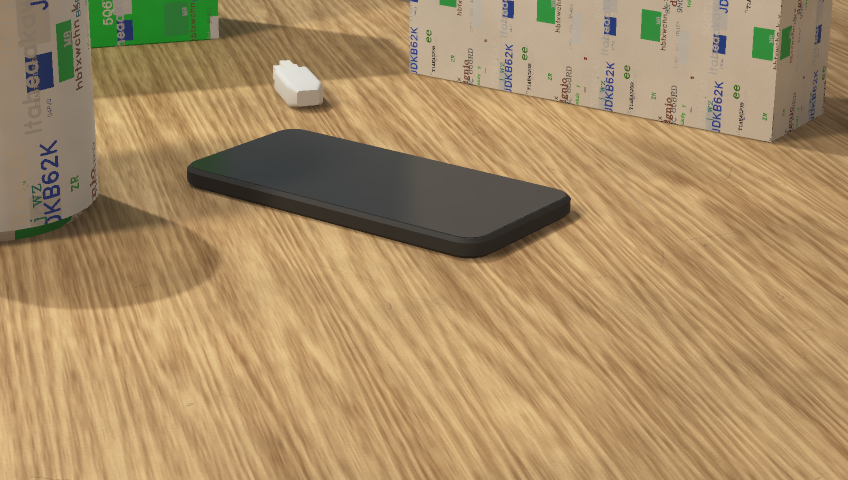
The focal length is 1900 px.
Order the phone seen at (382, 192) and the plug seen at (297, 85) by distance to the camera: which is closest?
phone
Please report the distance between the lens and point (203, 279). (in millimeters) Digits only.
688
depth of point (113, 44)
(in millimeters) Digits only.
996
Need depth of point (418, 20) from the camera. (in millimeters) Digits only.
940
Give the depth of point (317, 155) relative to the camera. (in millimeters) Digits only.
799
